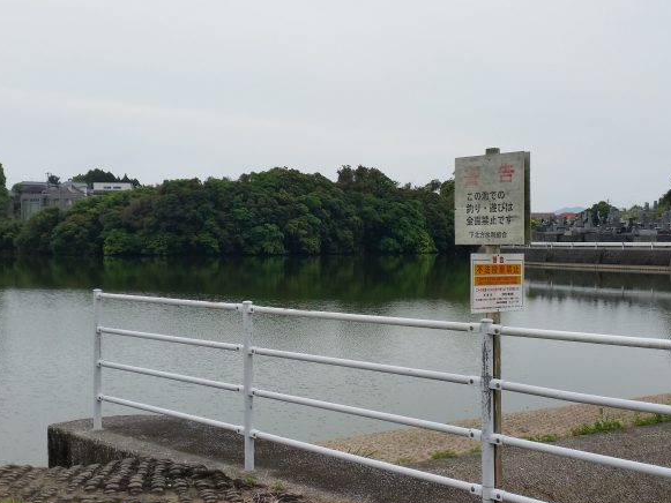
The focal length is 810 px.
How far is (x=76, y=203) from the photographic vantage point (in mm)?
74017

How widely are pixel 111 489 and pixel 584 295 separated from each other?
31.2 meters

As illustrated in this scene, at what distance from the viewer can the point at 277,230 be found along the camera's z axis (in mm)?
69899

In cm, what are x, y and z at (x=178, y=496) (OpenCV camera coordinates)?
(-84, 131, 435)

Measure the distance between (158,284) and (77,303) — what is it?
1054 centimetres

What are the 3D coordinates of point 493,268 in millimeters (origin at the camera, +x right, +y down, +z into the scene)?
(730, 78, 3731)

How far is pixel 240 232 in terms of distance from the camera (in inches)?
2736

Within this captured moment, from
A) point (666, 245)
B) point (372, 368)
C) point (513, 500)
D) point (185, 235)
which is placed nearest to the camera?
point (513, 500)

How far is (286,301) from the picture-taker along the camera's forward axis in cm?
2882

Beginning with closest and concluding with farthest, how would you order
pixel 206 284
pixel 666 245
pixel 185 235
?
1. pixel 206 284
2. pixel 666 245
3. pixel 185 235

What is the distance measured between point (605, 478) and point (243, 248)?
6583 centimetres

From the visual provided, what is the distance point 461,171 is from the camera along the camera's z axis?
3.79 m

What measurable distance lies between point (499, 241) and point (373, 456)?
3.95m

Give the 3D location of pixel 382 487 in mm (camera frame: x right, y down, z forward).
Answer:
(259, 1289, 4404)

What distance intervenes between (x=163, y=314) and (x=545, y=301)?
15.2 meters

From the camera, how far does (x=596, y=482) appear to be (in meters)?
4.53

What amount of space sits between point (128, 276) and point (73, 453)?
133ft

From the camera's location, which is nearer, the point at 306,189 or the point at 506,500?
the point at 506,500

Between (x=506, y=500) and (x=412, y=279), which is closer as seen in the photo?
(x=506, y=500)

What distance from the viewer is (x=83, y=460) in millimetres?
5777

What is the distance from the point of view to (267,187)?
7229 centimetres

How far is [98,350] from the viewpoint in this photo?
18.8ft

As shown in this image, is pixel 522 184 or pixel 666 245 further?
pixel 666 245
